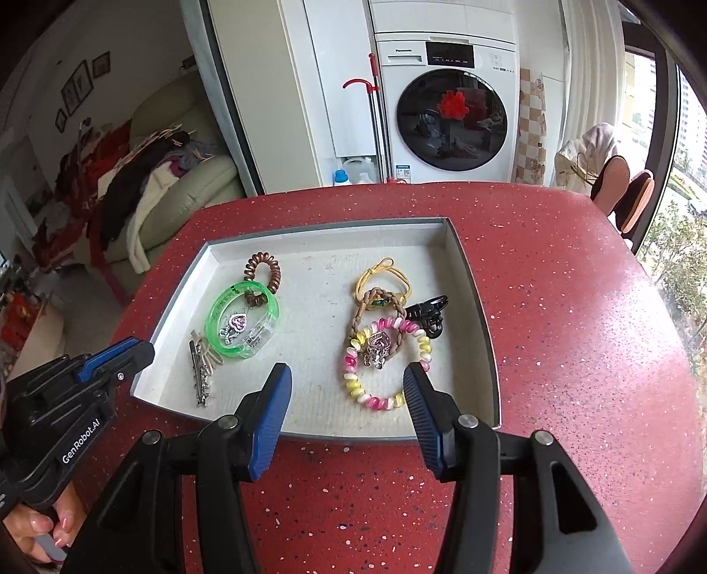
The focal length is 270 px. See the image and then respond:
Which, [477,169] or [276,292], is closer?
[276,292]

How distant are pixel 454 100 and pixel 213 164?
102.6 cm

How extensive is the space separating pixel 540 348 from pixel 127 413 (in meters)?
0.408

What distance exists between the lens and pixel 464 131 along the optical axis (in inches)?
36.53

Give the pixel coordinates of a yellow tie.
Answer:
(382, 274)

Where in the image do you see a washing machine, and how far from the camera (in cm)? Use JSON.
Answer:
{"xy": [451, 115], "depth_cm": 88.4}

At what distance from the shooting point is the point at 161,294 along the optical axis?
0.319 metres

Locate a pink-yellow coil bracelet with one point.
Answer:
(380, 359)

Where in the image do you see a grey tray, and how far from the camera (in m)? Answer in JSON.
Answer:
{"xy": [471, 292], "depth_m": 0.199}

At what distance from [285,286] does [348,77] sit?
1.113 meters

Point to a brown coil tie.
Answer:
(265, 269)

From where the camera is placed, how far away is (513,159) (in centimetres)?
99.1

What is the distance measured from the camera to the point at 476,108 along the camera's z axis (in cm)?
82.9

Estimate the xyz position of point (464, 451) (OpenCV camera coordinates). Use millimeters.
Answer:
(34, 43, 65)

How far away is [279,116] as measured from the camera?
788 mm

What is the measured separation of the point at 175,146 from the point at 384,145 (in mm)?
908

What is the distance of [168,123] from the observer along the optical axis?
1004mm

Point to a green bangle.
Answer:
(216,315)

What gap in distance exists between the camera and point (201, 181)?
0.813 m

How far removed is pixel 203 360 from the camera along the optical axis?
0.224 m

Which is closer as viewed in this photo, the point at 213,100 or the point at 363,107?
the point at 213,100

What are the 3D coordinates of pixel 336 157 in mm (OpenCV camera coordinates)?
(-45, -706, 1201)

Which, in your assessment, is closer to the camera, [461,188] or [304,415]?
[304,415]
